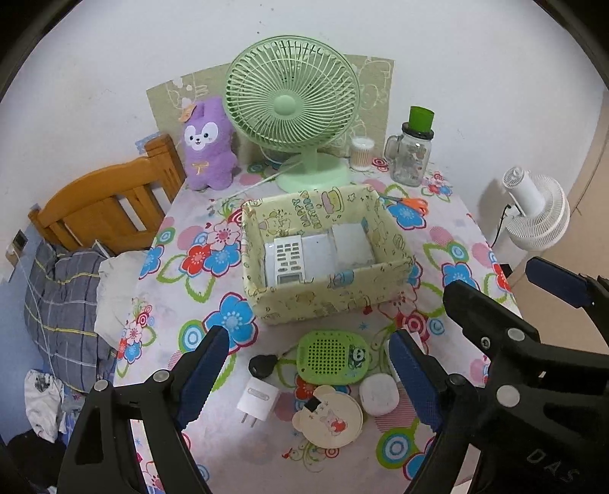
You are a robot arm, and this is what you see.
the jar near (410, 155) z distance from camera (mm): 425
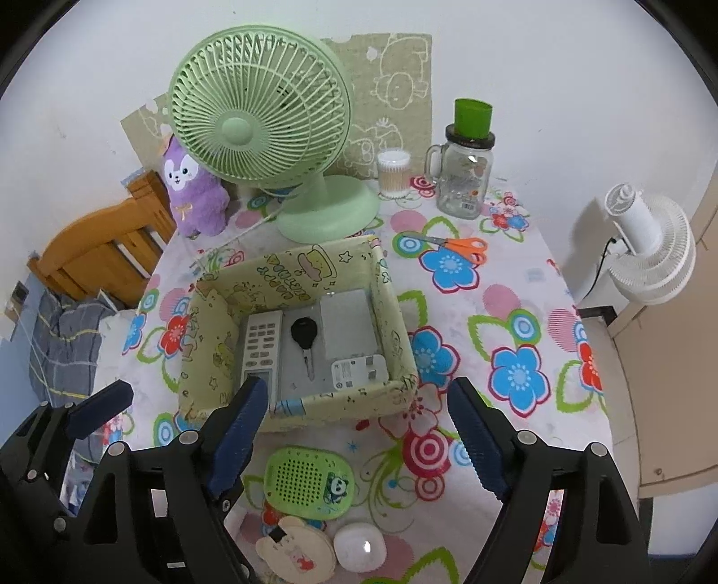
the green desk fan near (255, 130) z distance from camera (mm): 214
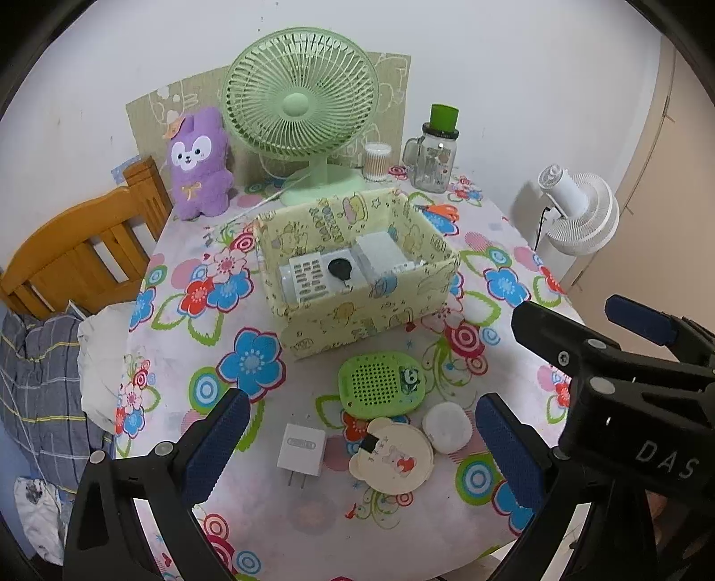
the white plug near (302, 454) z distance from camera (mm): 222
